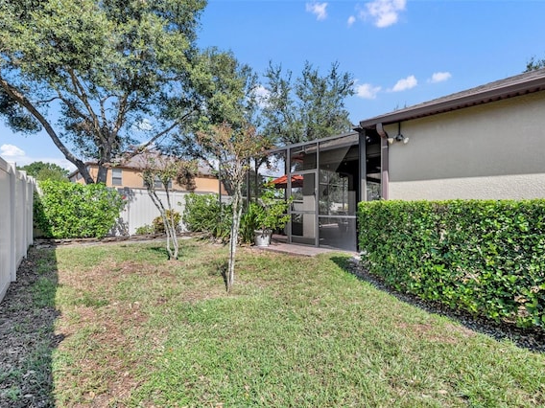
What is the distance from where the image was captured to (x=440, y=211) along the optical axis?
12.5 feet

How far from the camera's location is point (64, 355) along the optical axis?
100 inches

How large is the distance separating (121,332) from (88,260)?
424 centimetres

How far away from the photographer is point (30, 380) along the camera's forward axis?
2.18 m

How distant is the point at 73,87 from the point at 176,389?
1189 centimetres

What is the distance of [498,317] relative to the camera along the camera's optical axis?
313 centimetres

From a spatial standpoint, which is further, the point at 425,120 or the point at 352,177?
the point at 352,177

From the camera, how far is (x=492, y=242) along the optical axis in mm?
3217

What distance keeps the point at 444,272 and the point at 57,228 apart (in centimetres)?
1078

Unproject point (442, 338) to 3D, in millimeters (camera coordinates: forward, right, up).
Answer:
(2996, 1777, -1410)

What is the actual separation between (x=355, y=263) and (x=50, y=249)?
27.3 ft

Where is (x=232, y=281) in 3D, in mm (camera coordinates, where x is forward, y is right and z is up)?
(4533, -654, -1258)

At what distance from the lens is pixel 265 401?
2025 millimetres

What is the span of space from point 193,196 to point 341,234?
668cm

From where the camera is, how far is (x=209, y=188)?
2677 centimetres

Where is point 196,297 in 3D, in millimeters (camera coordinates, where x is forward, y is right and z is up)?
(4154, -1149, -1403)

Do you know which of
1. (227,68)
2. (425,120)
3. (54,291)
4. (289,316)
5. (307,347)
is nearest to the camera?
(307,347)

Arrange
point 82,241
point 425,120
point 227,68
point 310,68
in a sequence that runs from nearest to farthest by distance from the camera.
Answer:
point 425,120 → point 82,241 → point 227,68 → point 310,68

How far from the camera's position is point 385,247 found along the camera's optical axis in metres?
4.61

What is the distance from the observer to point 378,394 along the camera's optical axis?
2.13 m

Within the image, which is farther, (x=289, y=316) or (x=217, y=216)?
(x=217, y=216)

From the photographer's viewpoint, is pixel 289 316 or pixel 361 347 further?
pixel 289 316

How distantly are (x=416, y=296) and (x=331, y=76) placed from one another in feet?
60.8
